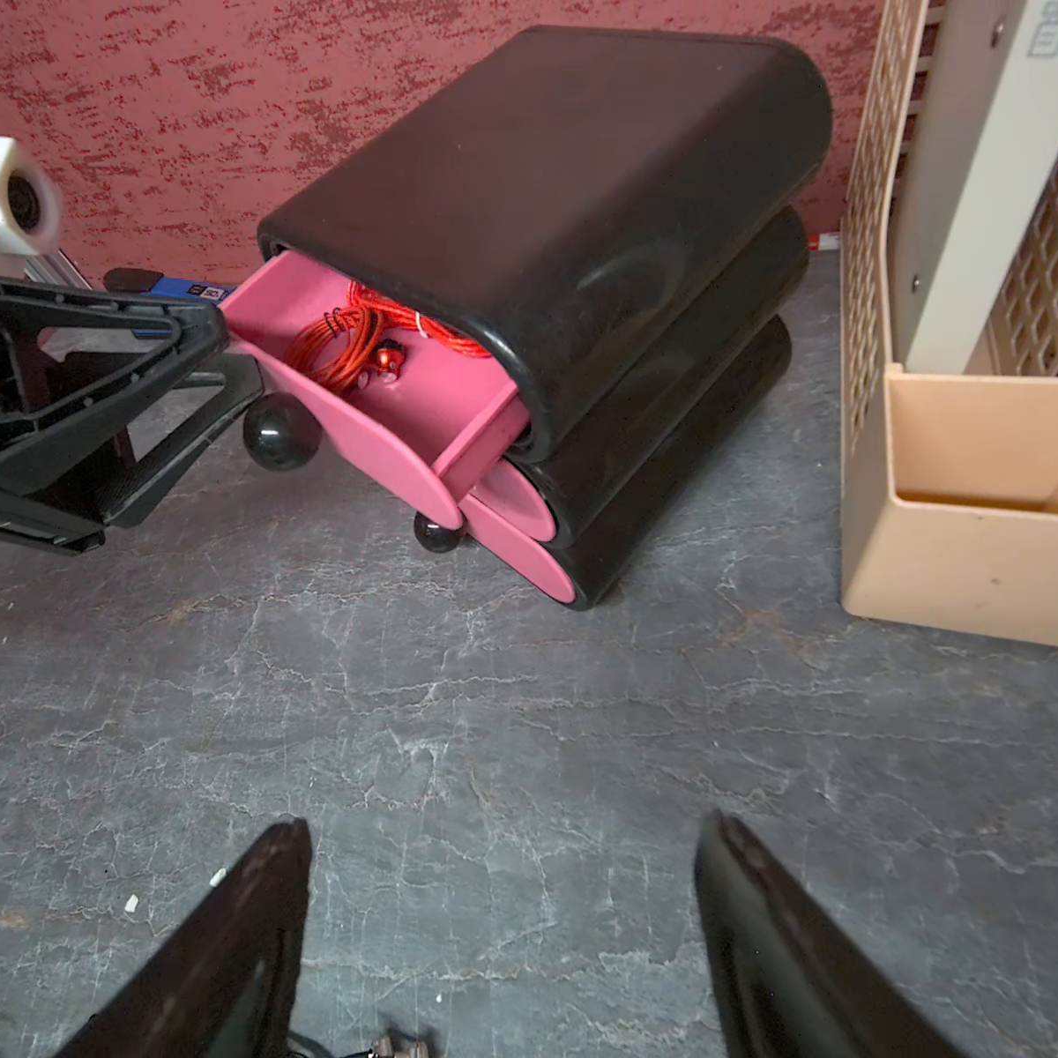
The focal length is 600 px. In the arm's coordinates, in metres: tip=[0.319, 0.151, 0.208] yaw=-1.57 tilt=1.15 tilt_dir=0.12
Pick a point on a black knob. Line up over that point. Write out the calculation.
Black knob: pixel (279, 428)
Spot straight below the gripper: (617, 962)
Error right in the image ≈ -0.106 m
Error up in the image ≈ 0.161 m
Image right, in the arm's axes = (cos(yaw), sin(yaw)) = (cos(-1.57), sin(-1.57)) = (0.001, -1.000)
Image up, in the arm's axes = (-sin(yaw), cos(yaw)) = (1.000, 0.001)
Move = error right * image right + error up * image up = -0.106 * (0.001, -1.000) + 0.161 * (1.000, 0.001) = (0.161, 0.106) m
Goal = tip + move = (0.319, 0.151) + (0.161, 0.106) = (0.480, 0.257) m
Distance to move = sqrt(0.161^2 + 0.106^2) = 0.193 m
Lined up before moving (within 0.02 m)? 0.193 >= 0.02, so no
